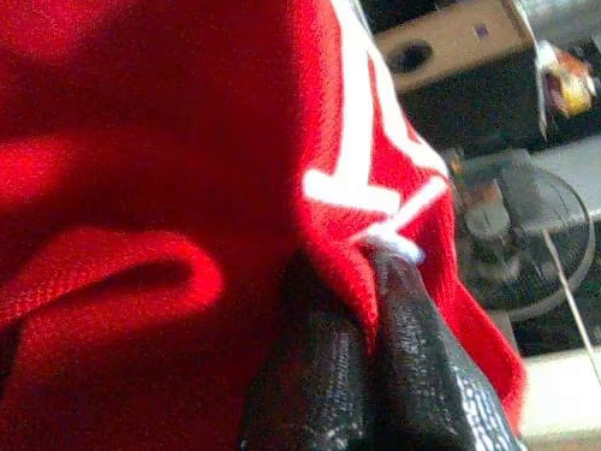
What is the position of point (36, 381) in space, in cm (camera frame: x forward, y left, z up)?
(7.8, 4.2, -2.5)

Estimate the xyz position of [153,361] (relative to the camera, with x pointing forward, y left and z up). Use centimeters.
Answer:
(8.2, 2.5, -2.3)

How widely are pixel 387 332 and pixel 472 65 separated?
0.966 m

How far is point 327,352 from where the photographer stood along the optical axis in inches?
2.55

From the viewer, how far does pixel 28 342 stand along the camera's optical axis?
0.078m

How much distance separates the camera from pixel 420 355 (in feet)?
0.206

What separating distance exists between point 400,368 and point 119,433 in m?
0.049

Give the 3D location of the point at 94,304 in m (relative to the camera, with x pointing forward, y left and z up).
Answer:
(0.079, 0.033, -0.013)

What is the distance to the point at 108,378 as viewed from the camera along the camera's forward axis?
0.080 meters

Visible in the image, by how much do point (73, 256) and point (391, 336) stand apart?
5.2 cm

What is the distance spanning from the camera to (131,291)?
0.080 m

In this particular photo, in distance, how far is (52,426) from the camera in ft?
0.257

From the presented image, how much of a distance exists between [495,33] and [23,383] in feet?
3.352

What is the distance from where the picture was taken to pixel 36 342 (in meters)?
0.078

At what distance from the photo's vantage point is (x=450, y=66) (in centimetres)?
92.1

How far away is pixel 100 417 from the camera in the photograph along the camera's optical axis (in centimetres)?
8.0
